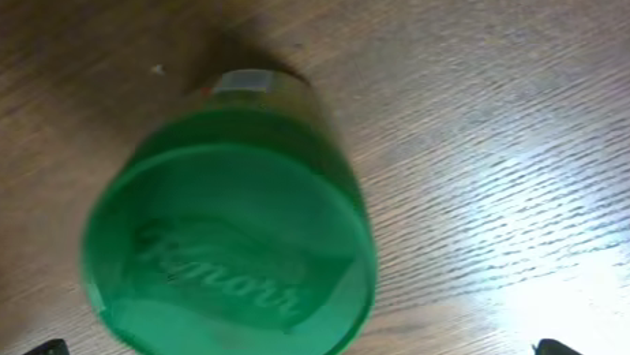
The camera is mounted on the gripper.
pixel (454, 250) z-depth = 0.196 meters.
camera-to-pixel (457, 161) distance = 0.179 meters.
pixel (78, 228)/pixel (277, 354) farther from lens = Pixel (78, 228).
depth to pixel (512, 129) = 0.175 meters.
